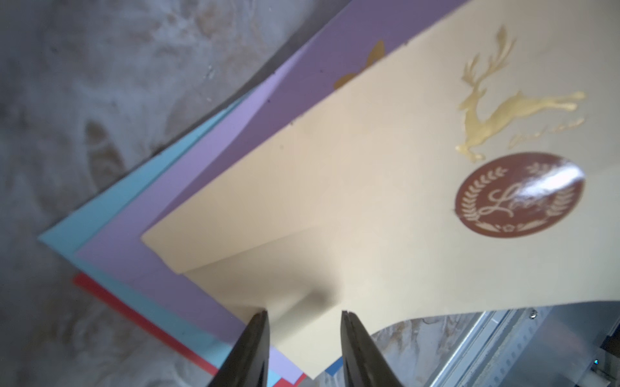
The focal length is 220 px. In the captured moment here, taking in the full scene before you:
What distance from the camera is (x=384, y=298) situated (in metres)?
0.108

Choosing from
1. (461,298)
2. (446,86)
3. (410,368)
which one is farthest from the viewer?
(410,368)

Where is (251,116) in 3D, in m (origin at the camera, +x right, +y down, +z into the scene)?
(-0.019, -0.028, 0.075)

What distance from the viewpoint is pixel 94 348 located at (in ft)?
0.245

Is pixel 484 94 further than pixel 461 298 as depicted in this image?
No

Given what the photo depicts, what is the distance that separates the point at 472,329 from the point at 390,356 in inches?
3.91

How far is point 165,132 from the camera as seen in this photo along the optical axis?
0.069 meters

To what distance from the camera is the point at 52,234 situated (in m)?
0.063

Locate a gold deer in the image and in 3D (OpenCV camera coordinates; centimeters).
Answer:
[497, 120], at (6.1, -2.4, 6.9)

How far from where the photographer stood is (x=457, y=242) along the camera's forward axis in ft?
0.311

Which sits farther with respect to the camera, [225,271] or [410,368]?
[410,368]

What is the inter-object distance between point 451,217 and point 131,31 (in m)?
0.123

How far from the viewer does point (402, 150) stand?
74 mm

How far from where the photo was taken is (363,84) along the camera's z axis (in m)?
0.066

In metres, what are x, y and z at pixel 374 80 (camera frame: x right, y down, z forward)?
(0.021, -0.034, 0.066)

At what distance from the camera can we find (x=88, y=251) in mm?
67

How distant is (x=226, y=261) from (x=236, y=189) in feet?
0.087

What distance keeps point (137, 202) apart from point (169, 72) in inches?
1.54

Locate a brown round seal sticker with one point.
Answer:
[518, 194]
